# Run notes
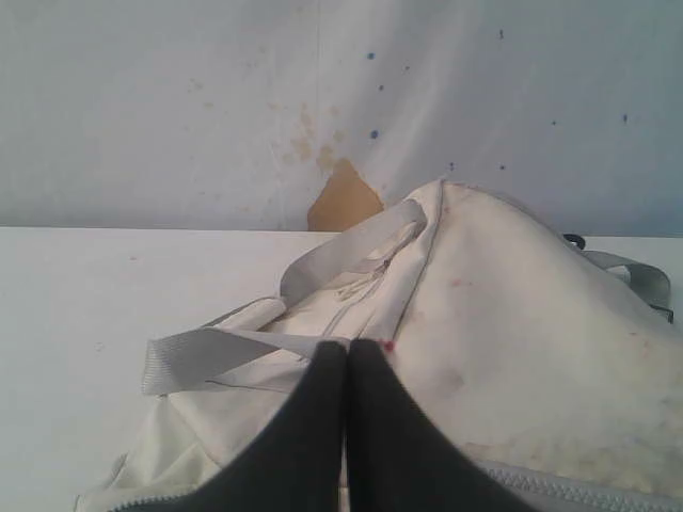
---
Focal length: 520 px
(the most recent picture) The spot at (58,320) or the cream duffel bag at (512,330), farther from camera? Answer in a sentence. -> Checking the spot at (58,320) against the cream duffel bag at (512,330), the farther from the camera turns out to be the spot at (58,320).
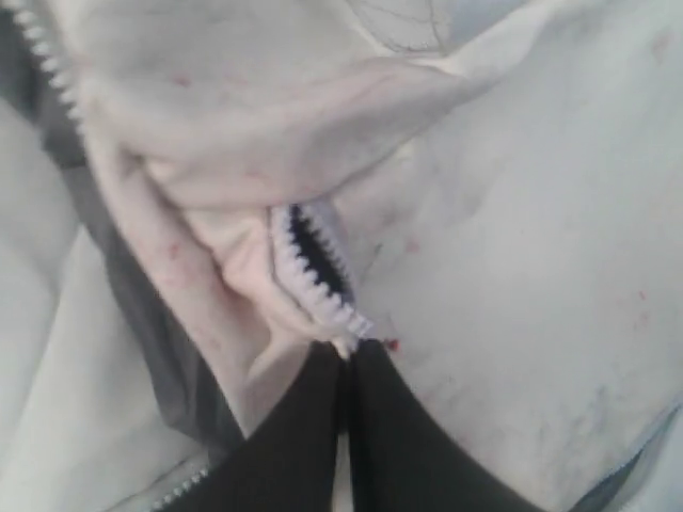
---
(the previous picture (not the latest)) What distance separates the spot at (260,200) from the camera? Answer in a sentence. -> The z-distance from the camera to the spot at (260,200) is 78.2 cm.
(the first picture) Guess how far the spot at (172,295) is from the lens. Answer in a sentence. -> The spot at (172,295) has a depth from the camera of 59.9 cm.
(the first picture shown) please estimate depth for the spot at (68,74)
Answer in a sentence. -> From where the picture was taken, the spot at (68,74) is about 67.1 cm away.
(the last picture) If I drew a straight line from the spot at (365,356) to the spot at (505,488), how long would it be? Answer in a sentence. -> The segment joining the spot at (365,356) and the spot at (505,488) has a length of 4.2 cm.
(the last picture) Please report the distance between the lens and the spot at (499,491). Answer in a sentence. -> The spot at (499,491) appears at a camera distance of 6.5 cm.
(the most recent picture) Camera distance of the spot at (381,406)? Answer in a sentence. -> From where the picture was taken, the spot at (381,406) is about 8.7 cm away.
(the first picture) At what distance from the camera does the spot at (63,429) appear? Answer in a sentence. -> The z-distance from the camera to the spot at (63,429) is 41.0 cm.
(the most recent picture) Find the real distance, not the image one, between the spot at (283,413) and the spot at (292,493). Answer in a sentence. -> In the real scene, the spot at (283,413) and the spot at (292,493) are separated by 2.2 cm, point to point.
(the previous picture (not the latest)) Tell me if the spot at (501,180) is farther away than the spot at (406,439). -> yes
